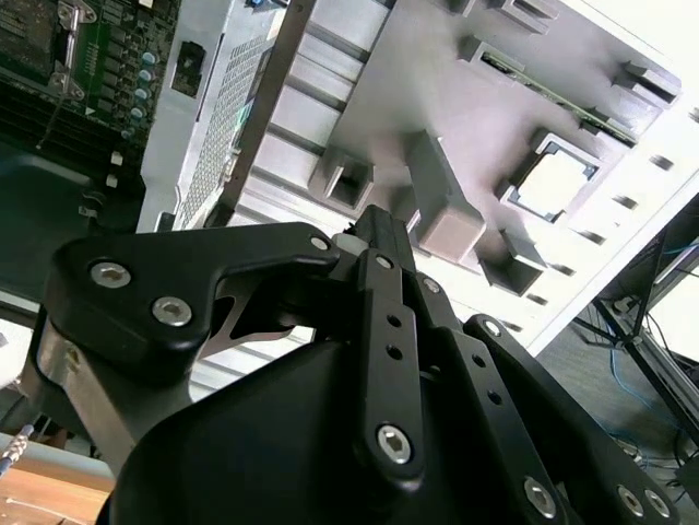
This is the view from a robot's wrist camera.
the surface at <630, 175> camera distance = 35.9 centimetres
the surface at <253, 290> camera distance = 9.9 centimetres
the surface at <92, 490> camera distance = 78.5 centimetres
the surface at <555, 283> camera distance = 42.1 centimetres
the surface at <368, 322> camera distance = 8.8 centimetres
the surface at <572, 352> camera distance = 158.3 centimetres
